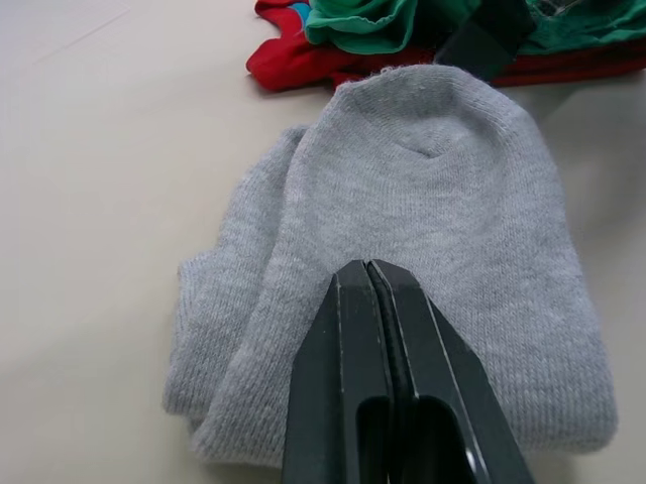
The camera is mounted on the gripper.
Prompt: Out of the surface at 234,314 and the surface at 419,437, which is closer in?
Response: The surface at 419,437

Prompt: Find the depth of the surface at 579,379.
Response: ~7.3 cm

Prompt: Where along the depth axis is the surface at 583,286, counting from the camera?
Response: ~8.7 cm

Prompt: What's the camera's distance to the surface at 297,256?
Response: ~9.5 cm

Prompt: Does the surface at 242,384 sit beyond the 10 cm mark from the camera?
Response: No

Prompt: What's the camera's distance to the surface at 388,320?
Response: ~7.0 cm

